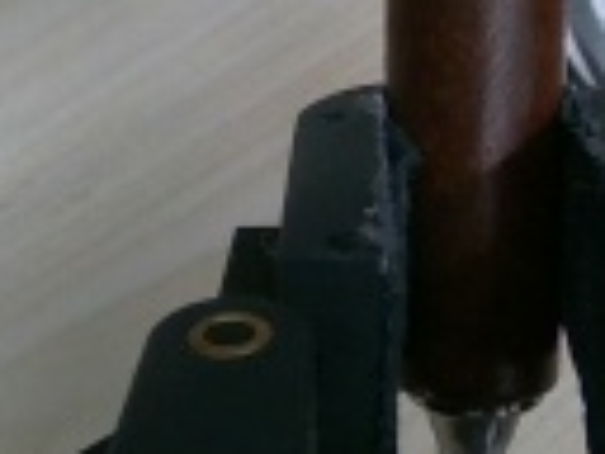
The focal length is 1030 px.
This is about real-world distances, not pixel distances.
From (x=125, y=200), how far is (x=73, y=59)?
2.6 cm

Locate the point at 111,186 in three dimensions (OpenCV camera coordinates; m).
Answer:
(-0.031, -0.007, 0.173)

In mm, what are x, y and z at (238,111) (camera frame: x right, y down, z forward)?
(-11, -20, 177)

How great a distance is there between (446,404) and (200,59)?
0.100 metres

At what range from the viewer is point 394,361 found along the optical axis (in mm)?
82

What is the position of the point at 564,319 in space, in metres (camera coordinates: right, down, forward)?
(0.024, 0.008, 0.094)

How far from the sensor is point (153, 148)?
17.5 centimetres

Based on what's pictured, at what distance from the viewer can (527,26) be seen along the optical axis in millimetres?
88

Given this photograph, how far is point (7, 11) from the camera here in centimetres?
17.7

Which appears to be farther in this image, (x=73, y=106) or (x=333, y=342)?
(x=73, y=106)

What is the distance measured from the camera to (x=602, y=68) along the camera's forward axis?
0.592ft

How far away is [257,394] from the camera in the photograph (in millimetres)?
67

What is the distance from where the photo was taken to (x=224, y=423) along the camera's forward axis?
0.064 m

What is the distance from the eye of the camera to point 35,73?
17.6cm

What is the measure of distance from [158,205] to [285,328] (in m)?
0.104

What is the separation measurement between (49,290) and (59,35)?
0.043m

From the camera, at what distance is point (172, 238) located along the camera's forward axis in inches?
6.78

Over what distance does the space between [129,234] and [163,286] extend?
0.033ft
